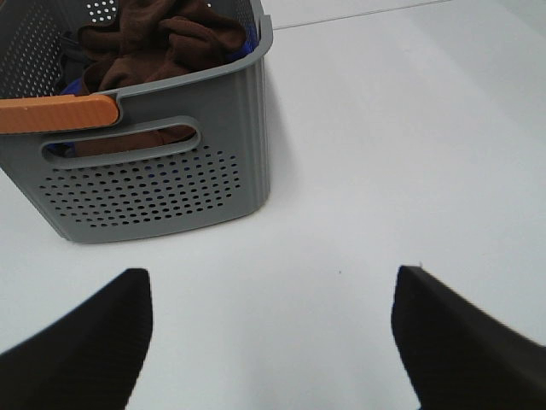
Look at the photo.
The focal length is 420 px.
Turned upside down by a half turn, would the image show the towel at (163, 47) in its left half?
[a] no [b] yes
a
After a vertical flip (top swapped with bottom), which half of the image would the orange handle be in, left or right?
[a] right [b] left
b
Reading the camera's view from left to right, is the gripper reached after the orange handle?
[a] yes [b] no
a
